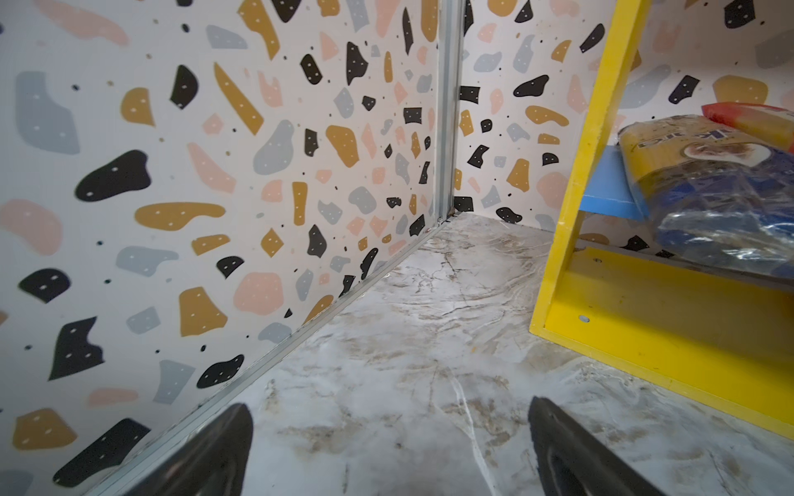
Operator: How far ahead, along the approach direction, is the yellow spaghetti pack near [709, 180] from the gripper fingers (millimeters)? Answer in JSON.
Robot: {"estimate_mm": 87}
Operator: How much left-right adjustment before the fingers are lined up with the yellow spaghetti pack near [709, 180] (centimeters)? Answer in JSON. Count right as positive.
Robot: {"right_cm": 17}
